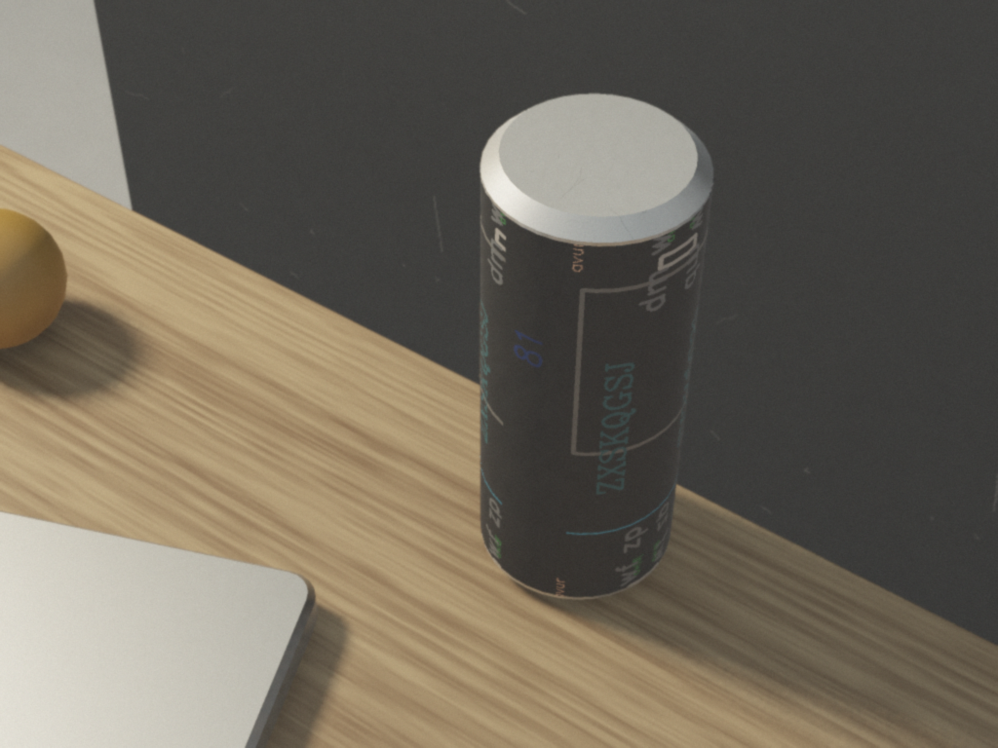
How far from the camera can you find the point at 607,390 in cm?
40.8

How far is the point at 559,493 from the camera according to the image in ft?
1.427

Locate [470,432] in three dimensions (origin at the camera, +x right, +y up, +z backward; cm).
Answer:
(-0.9, -1.7, -51.3)

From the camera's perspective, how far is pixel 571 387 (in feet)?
1.337

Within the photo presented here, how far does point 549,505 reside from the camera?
0.440 meters

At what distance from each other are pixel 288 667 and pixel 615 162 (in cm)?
15.5

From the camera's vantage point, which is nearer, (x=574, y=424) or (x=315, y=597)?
(x=574, y=424)

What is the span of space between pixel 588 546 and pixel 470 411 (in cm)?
8.4

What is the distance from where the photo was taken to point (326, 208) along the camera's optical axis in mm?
1092

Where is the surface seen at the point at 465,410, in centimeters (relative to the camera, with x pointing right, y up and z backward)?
(-1.0, -1.1, -52.0)

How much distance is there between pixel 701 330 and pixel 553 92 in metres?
0.156

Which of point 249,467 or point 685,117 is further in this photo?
point 685,117

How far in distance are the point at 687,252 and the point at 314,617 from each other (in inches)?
5.76

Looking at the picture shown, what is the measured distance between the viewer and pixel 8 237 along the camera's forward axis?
20.14 inches

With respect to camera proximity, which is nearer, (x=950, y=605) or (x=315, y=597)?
(x=315, y=597)

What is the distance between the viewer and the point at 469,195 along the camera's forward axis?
1003 millimetres

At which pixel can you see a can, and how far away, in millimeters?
[587, 337], 396 millimeters

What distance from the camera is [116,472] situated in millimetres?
501
